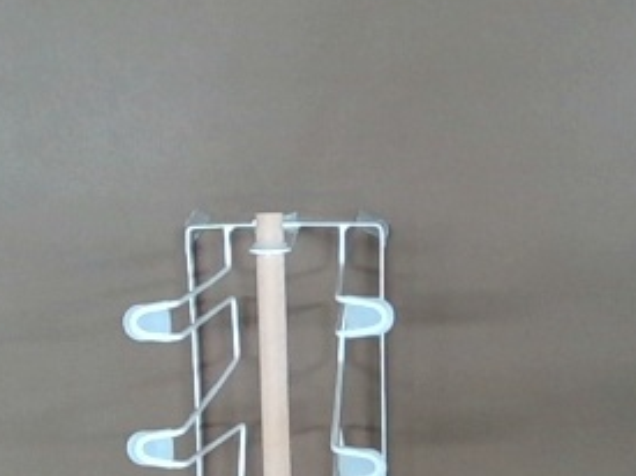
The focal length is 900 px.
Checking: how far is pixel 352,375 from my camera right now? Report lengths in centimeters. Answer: The depth is 61.5 centimetres.
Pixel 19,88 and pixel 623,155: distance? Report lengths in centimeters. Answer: About 40.6 centimetres apart.
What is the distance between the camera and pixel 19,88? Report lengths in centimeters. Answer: 60.8 centimetres, roughly.
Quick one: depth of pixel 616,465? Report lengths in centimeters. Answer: Its depth is about 61.9 centimetres.
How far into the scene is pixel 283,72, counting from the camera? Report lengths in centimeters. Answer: It's roughly 60.5 centimetres from the lens.
